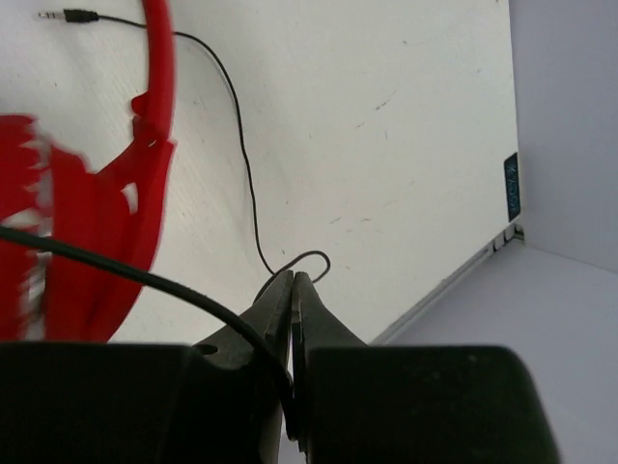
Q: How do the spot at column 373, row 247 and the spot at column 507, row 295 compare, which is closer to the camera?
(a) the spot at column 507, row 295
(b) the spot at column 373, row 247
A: (b)
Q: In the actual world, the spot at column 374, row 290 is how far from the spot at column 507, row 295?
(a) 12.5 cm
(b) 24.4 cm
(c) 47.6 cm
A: (b)
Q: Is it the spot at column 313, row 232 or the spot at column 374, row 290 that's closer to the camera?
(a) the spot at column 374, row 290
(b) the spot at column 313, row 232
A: (b)
